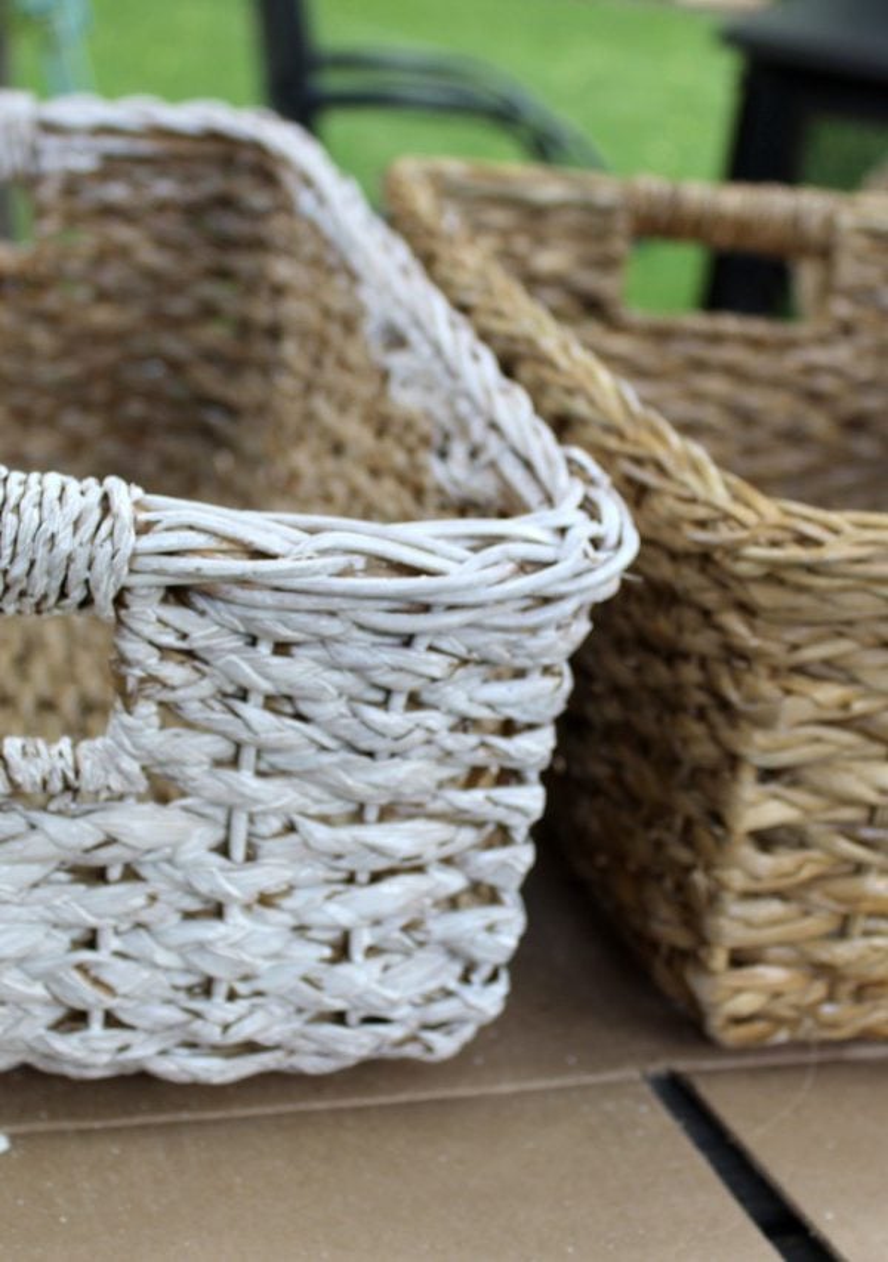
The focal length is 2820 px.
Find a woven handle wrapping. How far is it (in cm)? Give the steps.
Pixel: (733, 216)
Endpoints: (625, 203), (833, 227)
Size in the image = √((833 − 625)² + (227 − 203)²) = 209 px
Actual size ≈ 10.5 cm
Depth = focal length × actual size / size in the image = 2820 × 10.5 / 209 = 141.7 cm
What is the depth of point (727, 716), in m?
1.056
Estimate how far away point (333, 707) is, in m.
0.988
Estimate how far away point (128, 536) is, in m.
0.964
